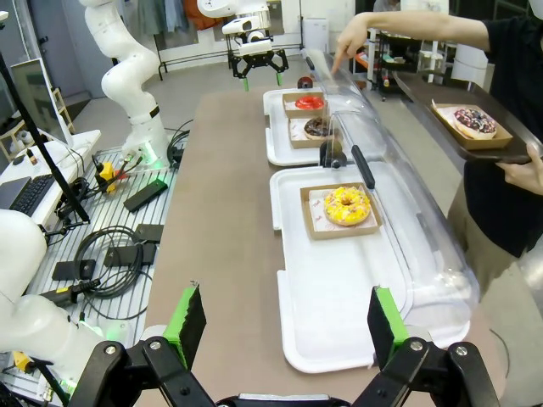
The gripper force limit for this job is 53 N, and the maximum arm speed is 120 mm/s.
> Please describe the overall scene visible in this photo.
White robot arms stand around a long brown table on which white trays with clear covers hold doughnuts in small cardboard trays. A person in a dark top stands on the right, holding a dark serving tray with another doughnut on it. Cables and a keyboard are visible on the left.
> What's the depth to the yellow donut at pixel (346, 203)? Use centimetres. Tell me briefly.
Approximately 61.6 centimetres.
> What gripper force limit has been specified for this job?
The specified gripper force limit is 53 N.
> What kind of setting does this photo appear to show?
A robotics workspace or laboratory
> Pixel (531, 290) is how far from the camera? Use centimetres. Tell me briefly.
That's 127.2 centimetres.
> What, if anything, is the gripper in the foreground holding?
Nothing; it is empty
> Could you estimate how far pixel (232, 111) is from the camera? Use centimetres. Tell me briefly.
Maybe 101.6 centimetres.
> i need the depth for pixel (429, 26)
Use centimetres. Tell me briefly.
Roughly 53.8 centimetres from the viewpoint.
